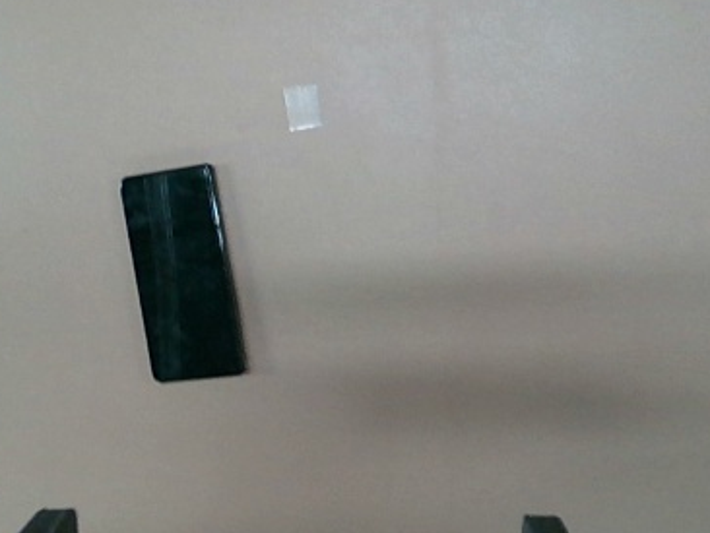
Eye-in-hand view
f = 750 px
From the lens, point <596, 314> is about 52.3 centimetres away.
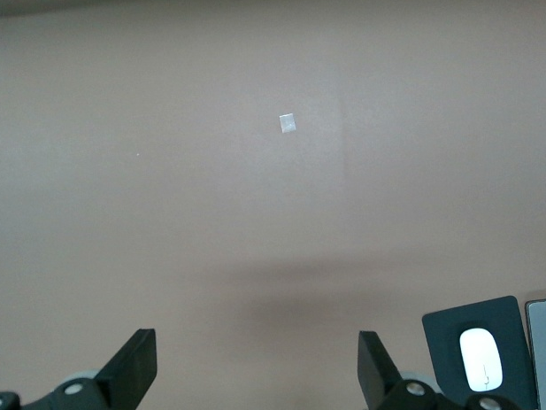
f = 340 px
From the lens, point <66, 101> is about 63.7 centimetres away.
